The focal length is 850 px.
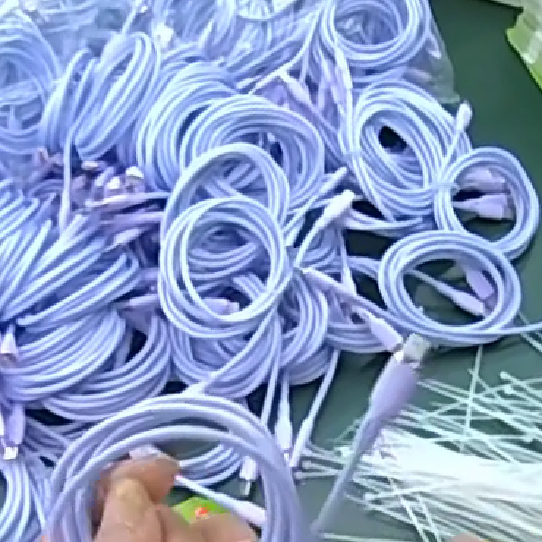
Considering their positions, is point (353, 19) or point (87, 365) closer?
point (87, 365)

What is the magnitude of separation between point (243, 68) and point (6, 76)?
176 millimetres

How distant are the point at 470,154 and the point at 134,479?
0.39 m

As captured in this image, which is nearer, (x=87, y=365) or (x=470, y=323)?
(x=87, y=365)

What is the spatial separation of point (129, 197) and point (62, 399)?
4.87 inches

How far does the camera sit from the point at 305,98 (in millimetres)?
610

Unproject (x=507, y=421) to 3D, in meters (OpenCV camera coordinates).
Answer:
(0.135, 0.086, 0.494)

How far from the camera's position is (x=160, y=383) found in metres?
0.51

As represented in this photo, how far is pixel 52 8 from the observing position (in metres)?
0.62

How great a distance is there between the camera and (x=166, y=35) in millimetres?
649

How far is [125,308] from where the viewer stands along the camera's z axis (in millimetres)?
509

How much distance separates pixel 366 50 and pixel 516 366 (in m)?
0.27

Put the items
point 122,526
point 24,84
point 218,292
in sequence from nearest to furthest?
point 122,526 → point 218,292 → point 24,84

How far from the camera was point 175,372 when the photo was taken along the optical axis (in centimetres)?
51.1

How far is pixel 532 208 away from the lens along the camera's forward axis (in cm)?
59.6

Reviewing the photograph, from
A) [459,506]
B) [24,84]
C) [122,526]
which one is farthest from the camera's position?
[24,84]

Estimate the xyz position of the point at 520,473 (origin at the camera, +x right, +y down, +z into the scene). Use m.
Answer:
(0.134, 0.109, 0.466)

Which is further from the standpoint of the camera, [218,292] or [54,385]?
[218,292]

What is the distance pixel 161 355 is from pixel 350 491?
136mm

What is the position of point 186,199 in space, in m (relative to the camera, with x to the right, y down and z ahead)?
(-0.052, -0.044, 0.520)

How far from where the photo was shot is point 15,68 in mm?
607

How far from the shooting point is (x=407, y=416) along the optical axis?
50.0cm

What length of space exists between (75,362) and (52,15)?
278 millimetres
